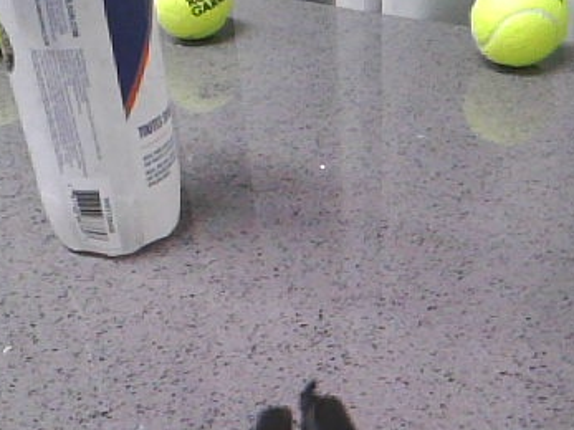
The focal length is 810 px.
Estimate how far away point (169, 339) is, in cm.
37.3
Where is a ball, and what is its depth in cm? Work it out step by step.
Pixel: (518, 15)
Edges: (470, 19), (568, 19)
Size in pixels = 568 − 470 = 98 px
Physical size ≈ 6.8 cm
Distance = focal length × physical size / size in pixels = 810 × 6.8 / 98 = 56.2 cm
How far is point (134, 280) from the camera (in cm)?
41.1
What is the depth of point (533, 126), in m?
0.533
